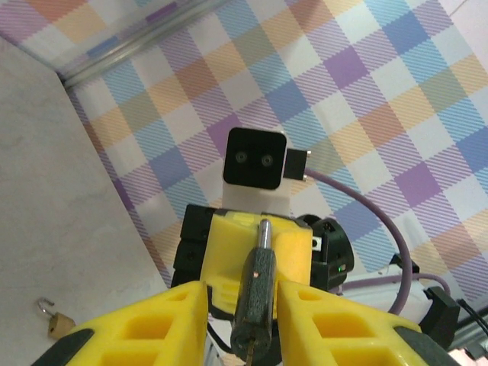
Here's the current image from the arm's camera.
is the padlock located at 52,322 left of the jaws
Yes.
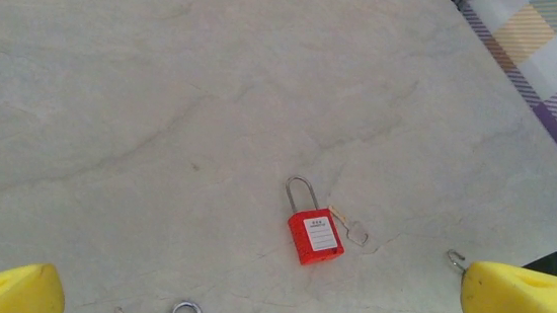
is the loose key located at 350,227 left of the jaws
No.
